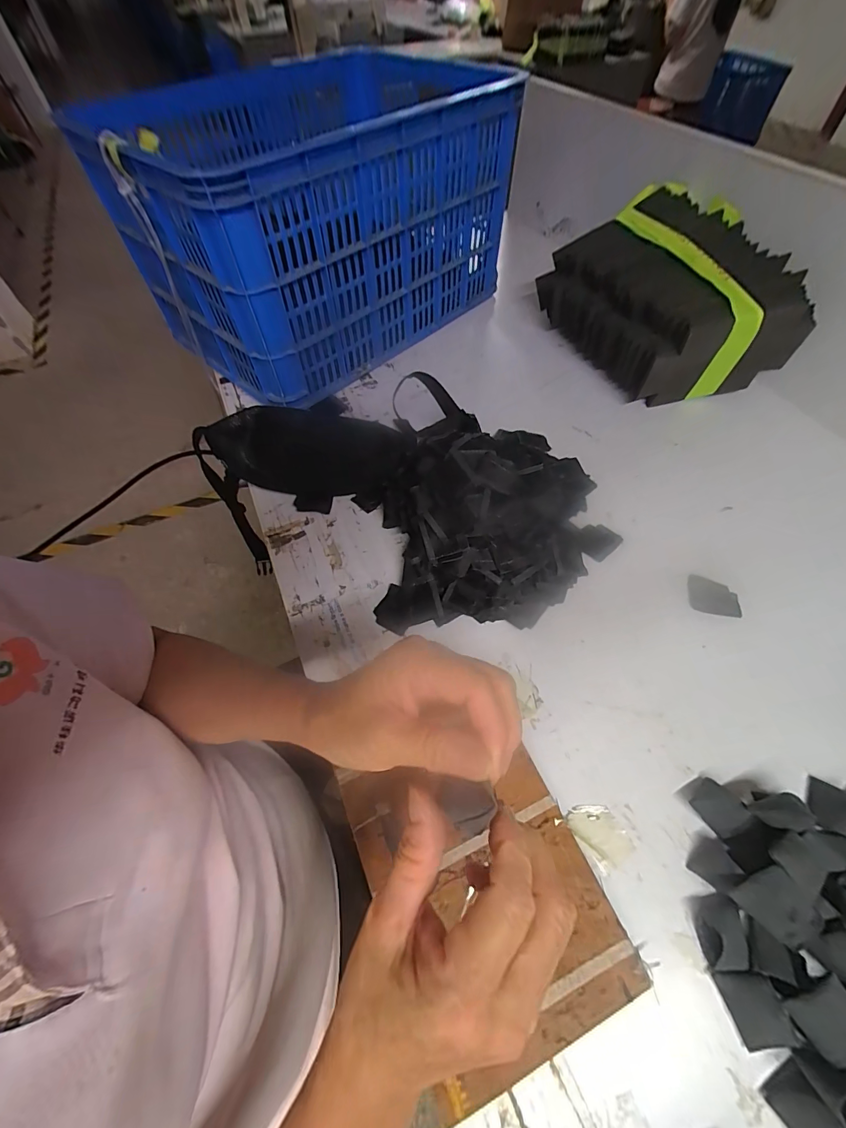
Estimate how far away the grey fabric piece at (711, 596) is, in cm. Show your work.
Edges: (686, 591), (739, 602)
Actual span ≈ 6.5 cm
Span in pixels = √((739 - 686)² + (602 - 591)²) = 54 px
Focal length ≈ 410 px
Distance = focal length · actual span / span in pixels = 410 · 6.5 / 54 = 49.4 cm
